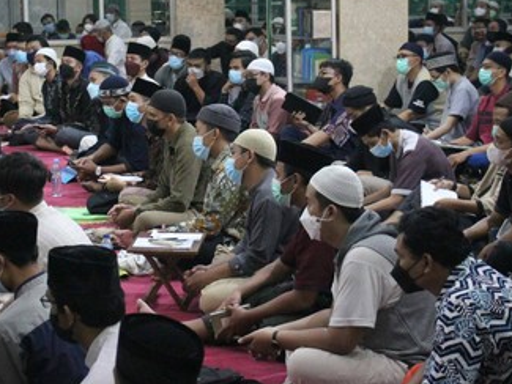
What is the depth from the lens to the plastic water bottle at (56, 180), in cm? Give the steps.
Edge pixels: (55, 158), (57, 197)
Physical size across the view: about 30.5 cm
Size in pixels = sqrt((57 - 55)^2 + (197 - 158)^2) = 39 px
Focal length: about 1570 px
Distance from the camera = focal length * physical size / size in pixels = 1570 * 30.5 / 39 = 1227.8 cm
